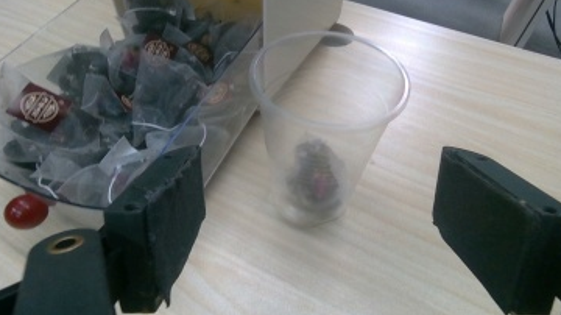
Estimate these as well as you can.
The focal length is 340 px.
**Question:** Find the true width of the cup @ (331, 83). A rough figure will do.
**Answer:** approximately 6 centimeters

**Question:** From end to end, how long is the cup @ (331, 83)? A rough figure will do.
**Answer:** approximately 9 centimeters

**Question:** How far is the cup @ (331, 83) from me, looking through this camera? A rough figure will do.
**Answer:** approximately 19 centimeters

